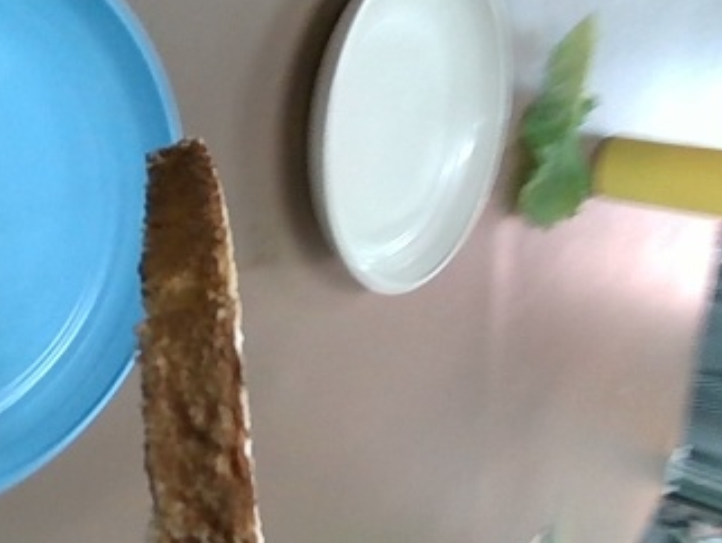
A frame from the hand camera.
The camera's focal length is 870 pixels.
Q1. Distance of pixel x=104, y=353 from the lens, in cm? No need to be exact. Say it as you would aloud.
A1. thirty-five centimetres

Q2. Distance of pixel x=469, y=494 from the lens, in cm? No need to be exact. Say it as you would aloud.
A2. seventy-eight centimetres

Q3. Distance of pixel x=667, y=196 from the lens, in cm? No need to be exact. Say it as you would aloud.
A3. eighty-two centimetres

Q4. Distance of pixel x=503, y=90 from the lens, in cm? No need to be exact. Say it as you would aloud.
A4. sixty centimetres

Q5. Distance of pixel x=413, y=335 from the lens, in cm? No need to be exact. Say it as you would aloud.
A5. sixty-two centimetres

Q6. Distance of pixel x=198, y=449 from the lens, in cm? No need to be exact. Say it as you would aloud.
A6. eleven centimetres

